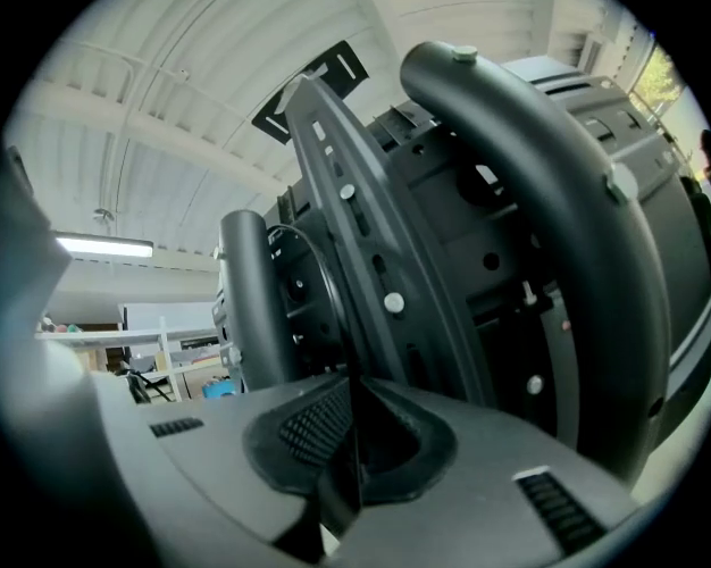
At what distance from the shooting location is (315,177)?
0.456 feet

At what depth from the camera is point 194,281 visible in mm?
2150

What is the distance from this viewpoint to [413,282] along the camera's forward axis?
100 mm

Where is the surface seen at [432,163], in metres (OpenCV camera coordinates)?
(0.053, -0.084, 0.098)

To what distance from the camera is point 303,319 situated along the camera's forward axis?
0.446 feet

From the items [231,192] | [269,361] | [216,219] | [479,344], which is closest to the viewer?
[479,344]

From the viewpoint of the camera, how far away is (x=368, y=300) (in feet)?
0.372

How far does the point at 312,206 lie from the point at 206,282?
10.739 feet

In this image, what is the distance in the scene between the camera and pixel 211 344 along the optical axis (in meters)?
2.617

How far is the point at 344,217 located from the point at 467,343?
0.387 ft

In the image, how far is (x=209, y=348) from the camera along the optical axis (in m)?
2.659

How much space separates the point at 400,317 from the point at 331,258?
67mm

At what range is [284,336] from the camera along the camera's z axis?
135 mm

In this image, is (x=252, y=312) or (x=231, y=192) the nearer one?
(x=252, y=312)

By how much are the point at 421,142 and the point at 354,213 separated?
0.246 ft

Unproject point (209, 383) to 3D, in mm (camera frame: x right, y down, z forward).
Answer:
(-1715, 1181, 1495)

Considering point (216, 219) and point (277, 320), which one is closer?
point (277, 320)

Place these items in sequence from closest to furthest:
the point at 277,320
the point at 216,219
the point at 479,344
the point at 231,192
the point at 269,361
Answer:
the point at 479,344 < the point at 269,361 < the point at 277,320 < the point at 231,192 < the point at 216,219

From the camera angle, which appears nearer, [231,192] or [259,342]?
[259,342]

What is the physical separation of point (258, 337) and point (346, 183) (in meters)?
0.137

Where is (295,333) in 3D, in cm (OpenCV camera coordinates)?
(-5.0, 4.2, 13.8)

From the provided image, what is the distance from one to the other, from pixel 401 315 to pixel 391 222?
61 mm

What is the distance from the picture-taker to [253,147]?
1.108 metres
